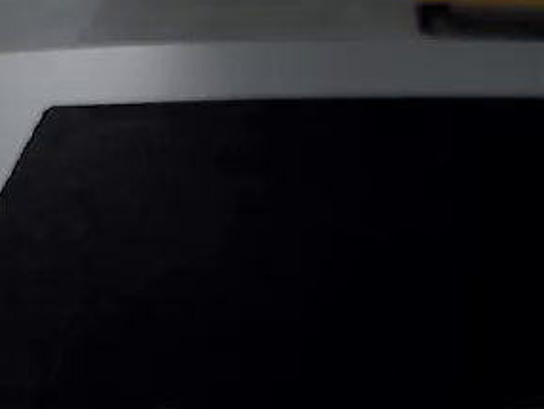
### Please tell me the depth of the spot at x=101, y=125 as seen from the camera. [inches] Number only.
33.5

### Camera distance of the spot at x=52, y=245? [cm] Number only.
65.0

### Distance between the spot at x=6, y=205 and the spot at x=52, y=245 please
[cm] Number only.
8.1

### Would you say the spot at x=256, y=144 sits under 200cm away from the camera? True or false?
true

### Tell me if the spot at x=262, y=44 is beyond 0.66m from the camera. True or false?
true

